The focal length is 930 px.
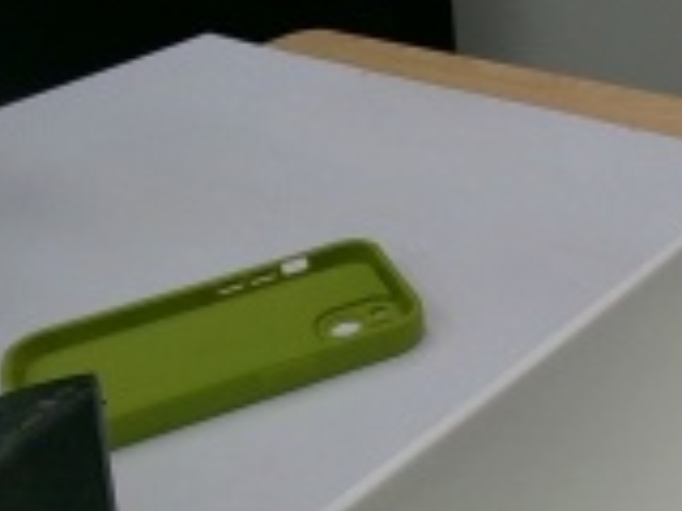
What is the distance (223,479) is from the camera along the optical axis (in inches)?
11.82

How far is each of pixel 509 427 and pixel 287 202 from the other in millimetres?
321

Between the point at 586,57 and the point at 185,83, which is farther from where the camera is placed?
the point at 586,57

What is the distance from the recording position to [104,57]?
4.227ft

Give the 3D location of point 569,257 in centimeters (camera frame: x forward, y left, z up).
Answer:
(38.1, -9.6, -0.1)

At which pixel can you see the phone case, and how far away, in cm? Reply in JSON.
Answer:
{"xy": [219, 338], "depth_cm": 37.0}

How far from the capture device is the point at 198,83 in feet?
2.215

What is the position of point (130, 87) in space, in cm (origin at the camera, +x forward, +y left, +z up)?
(69.2, 14.4, 11.6)

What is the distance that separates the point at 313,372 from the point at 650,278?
16.8 centimetres

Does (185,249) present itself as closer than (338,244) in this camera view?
No

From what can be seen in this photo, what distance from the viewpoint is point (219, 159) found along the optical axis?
542 millimetres

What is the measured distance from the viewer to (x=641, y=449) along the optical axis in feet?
0.673

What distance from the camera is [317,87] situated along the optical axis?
62.9cm

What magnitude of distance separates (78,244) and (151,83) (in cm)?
24.5

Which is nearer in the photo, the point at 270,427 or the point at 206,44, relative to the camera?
the point at 270,427

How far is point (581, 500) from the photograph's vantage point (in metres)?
0.192

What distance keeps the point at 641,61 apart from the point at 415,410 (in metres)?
1.484

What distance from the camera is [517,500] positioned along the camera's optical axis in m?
0.174
